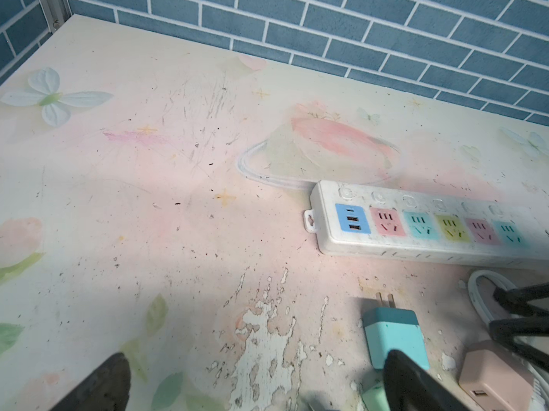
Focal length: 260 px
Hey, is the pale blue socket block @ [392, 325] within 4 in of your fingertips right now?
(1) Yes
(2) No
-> (2) No
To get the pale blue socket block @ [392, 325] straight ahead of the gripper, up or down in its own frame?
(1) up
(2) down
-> (2) down
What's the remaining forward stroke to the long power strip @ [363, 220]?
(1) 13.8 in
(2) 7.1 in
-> (2) 7.1 in
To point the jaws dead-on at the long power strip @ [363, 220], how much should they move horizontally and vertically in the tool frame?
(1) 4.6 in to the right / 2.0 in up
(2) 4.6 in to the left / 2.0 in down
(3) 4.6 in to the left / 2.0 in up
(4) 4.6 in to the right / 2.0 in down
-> (4) 4.6 in to the right / 2.0 in down
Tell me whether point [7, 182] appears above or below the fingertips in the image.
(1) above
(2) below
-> (1) above
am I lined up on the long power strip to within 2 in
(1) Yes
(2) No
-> (2) No
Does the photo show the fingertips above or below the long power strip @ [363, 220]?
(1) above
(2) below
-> (2) below
